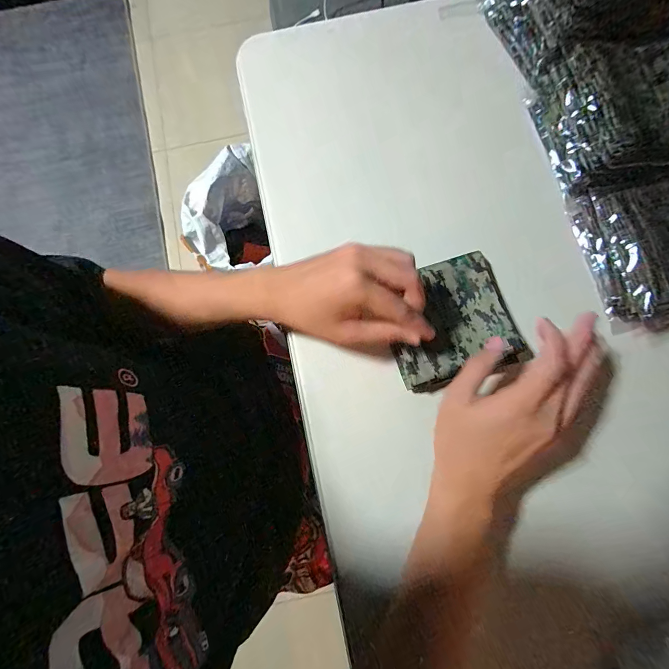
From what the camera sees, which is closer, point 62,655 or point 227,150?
point 62,655

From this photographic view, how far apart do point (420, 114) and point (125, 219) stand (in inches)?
45.25

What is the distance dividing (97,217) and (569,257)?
1.381 m

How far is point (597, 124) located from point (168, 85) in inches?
74.32

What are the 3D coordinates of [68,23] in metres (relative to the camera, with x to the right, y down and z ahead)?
(-1.034, -1.210, 1.354)

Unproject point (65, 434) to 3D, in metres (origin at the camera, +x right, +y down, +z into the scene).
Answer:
(-0.156, 0.058, 0.202)

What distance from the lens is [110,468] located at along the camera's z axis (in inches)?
8.58

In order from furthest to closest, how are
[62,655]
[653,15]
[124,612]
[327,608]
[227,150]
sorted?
[227,150]
[327,608]
[653,15]
[124,612]
[62,655]

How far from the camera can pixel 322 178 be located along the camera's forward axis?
0.456 metres

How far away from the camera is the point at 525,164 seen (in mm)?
400

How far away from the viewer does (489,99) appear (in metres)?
0.402

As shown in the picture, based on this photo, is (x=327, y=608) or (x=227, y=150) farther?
(x=227, y=150)

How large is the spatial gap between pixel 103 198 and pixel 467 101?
1.283m

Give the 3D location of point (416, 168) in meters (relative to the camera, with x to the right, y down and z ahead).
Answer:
(0.104, -0.210, 0.440)

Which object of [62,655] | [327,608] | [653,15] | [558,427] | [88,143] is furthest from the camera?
[88,143]

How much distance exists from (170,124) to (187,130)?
0.075 metres

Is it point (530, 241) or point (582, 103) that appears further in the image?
point (530, 241)

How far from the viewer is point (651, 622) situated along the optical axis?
0.302 metres

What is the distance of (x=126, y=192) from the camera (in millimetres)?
1236

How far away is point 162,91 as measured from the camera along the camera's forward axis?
160.0cm

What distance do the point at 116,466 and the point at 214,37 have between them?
2065 millimetres

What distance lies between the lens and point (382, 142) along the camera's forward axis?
17.09 inches

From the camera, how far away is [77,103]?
1315mm
